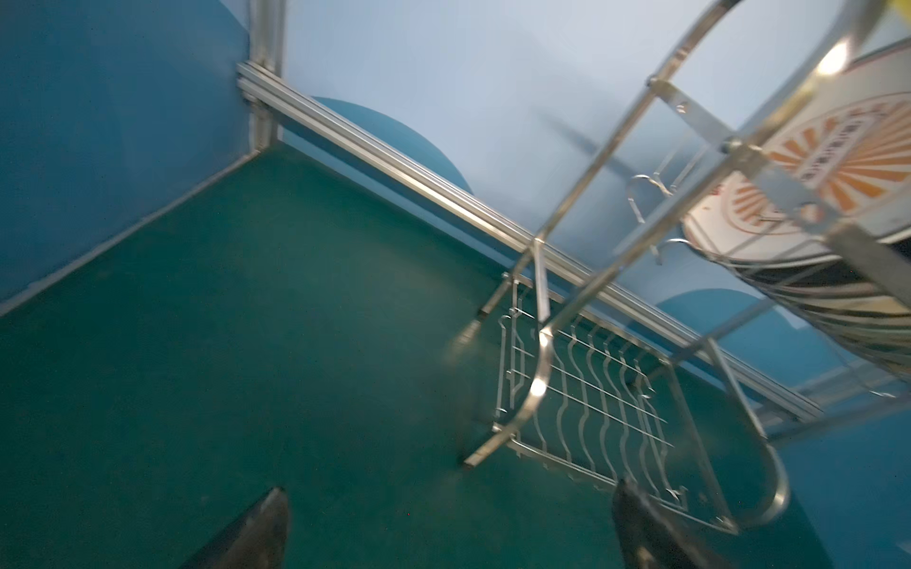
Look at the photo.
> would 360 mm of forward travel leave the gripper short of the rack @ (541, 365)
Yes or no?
no
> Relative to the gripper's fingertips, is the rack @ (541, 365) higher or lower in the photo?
higher
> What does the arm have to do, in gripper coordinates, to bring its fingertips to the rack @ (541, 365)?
75 mm right, 70 mm down and 150 mm forward
